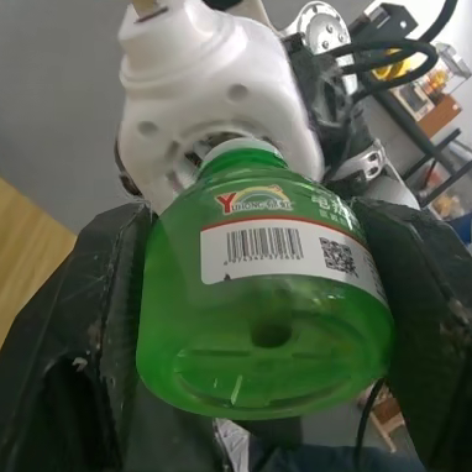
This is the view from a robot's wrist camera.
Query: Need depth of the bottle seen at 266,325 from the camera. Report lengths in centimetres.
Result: Depth: 6.7 centimetres.
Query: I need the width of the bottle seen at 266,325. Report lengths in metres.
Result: 0.036 metres wide.
